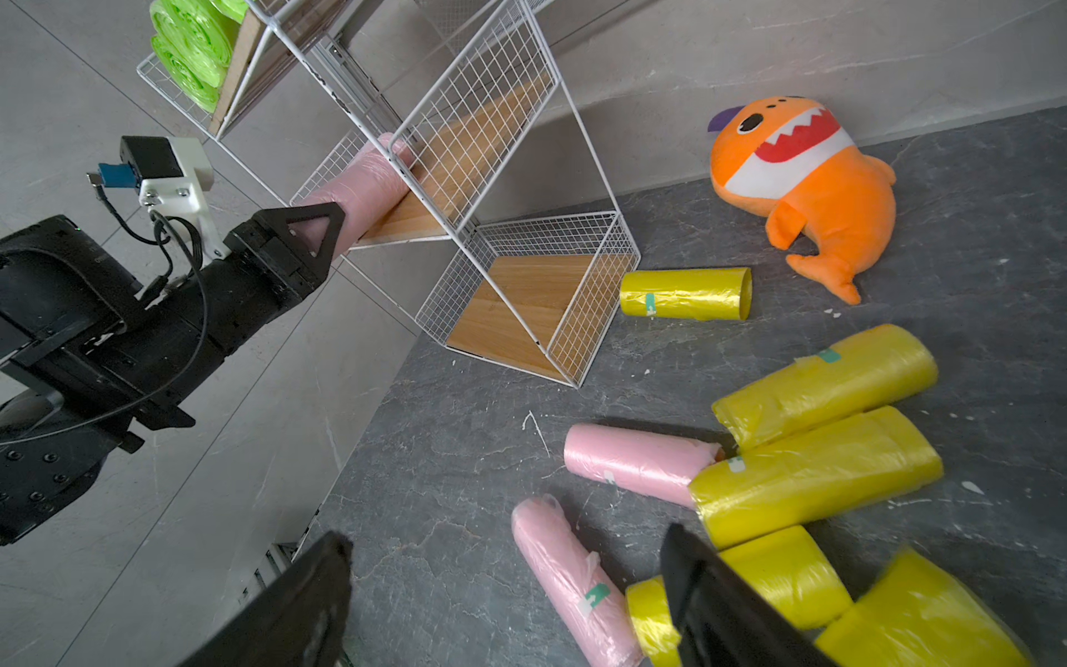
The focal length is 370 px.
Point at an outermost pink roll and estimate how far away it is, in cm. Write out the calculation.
Position in the image: (587, 598)
Opposite edges: (551, 601), (602, 570)
Size in pixels = sqrt((602 - 551)**2 + (601 - 570)**2) = 60 px
Actual size ~ 4.9 cm
Depth = focal length * actual size / size in pixels = 370 * 4.9 / 60 = 30.2 cm
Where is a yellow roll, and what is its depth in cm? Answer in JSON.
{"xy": [879, 367], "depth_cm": 26.5}
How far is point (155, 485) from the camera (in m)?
0.542
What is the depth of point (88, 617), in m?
0.500
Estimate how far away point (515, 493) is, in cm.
43.2
